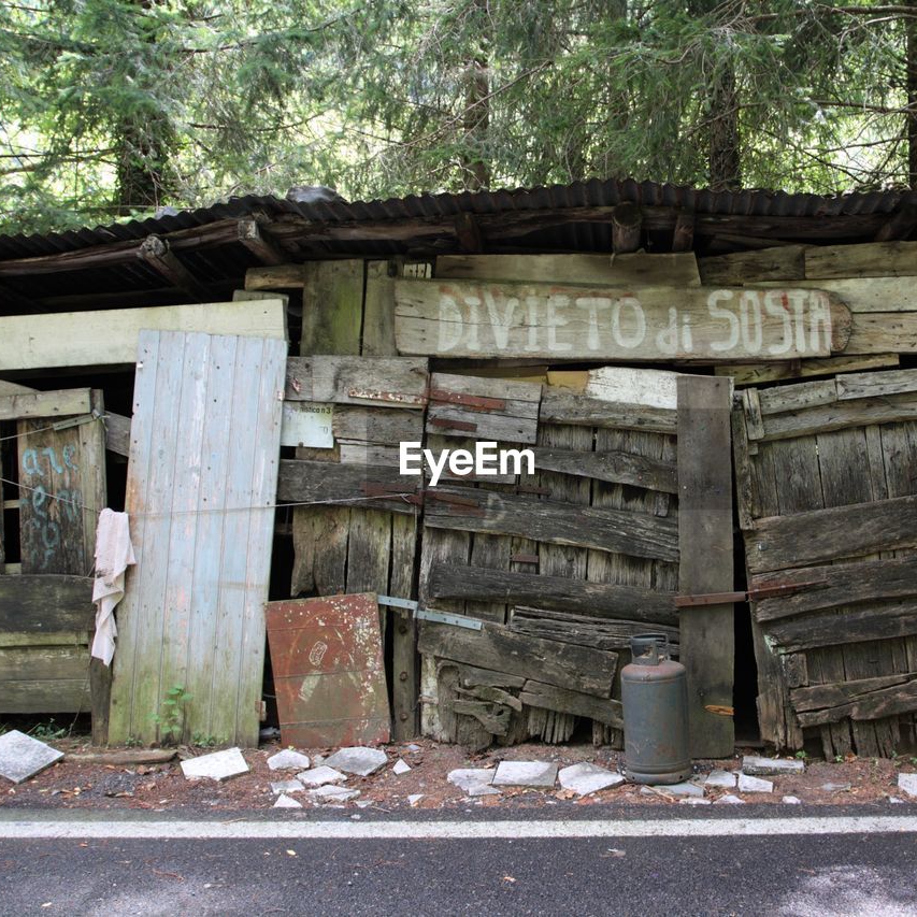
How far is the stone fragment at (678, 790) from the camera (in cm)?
514.5
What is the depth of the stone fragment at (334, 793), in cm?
509.8
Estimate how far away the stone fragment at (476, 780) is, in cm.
529.7
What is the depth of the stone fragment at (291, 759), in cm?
553.9
